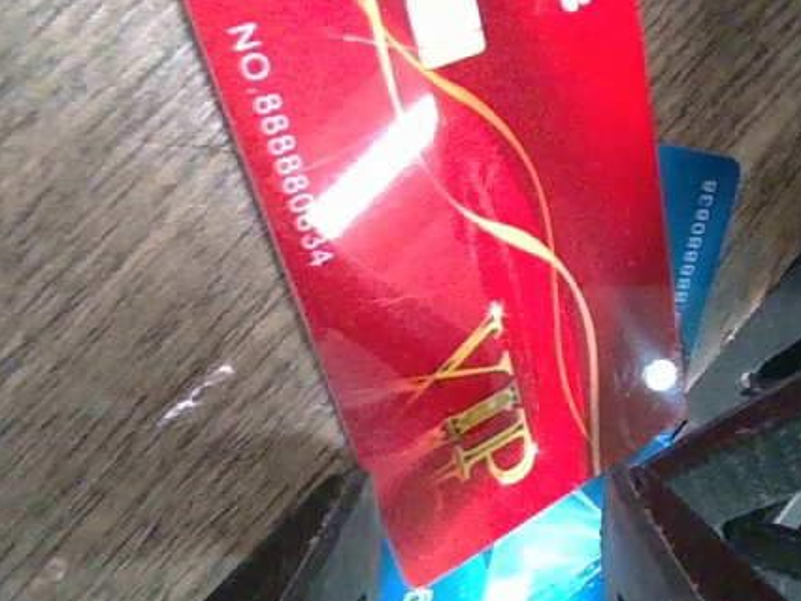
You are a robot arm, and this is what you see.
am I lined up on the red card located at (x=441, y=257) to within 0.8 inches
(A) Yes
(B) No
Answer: (B) No
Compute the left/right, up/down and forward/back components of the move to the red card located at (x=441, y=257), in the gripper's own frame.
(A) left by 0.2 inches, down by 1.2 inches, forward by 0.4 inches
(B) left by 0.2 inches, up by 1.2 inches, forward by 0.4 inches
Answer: (B) left by 0.2 inches, up by 1.2 inches, forward by 0.4 inches
